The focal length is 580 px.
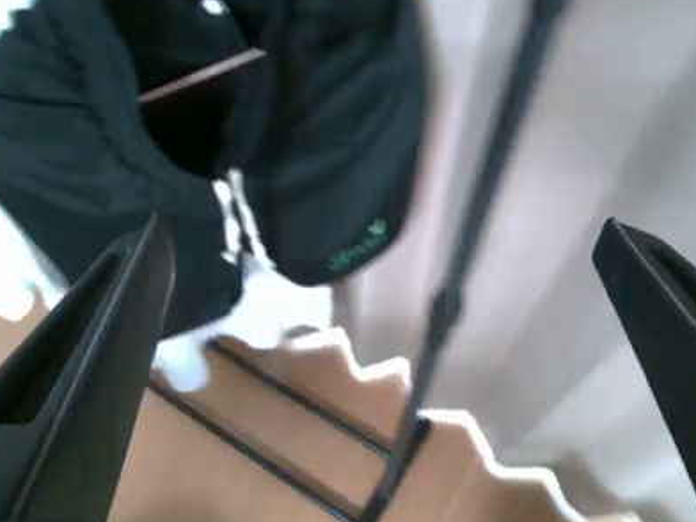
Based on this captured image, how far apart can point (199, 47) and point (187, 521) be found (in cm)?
97.1

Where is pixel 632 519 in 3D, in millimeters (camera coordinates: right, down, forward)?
(518, 469, 1024)

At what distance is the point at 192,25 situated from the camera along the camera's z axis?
1.917ft

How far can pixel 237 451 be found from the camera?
49.81 inches

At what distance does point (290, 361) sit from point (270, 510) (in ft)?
1.129

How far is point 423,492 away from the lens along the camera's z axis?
124.9 cm

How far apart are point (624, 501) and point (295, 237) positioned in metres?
0.816

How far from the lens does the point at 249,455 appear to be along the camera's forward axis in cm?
126.1

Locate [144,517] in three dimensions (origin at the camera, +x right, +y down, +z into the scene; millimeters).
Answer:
(-419, 529, 1164)

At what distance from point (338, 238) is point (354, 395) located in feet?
2.548

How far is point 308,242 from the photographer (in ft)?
2.213

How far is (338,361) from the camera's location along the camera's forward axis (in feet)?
4.624

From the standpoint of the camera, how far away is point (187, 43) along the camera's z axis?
591 millimetres

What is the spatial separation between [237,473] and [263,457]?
2.59 inches

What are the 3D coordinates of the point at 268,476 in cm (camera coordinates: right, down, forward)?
(-17.1, 47.1, 124.0)

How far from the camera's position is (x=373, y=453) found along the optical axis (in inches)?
50.76

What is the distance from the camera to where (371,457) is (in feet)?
4.223
